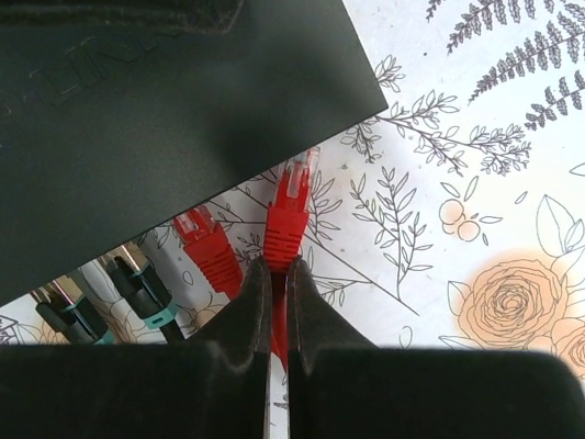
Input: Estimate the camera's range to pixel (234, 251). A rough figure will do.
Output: Approximately 162mm
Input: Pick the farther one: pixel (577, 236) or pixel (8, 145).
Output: Pixel (577, 236)
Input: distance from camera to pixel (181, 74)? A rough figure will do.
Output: Approximately 116mm
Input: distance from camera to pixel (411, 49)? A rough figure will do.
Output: Approximately 139mm
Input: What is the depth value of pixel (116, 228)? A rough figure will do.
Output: Approximately 130mm
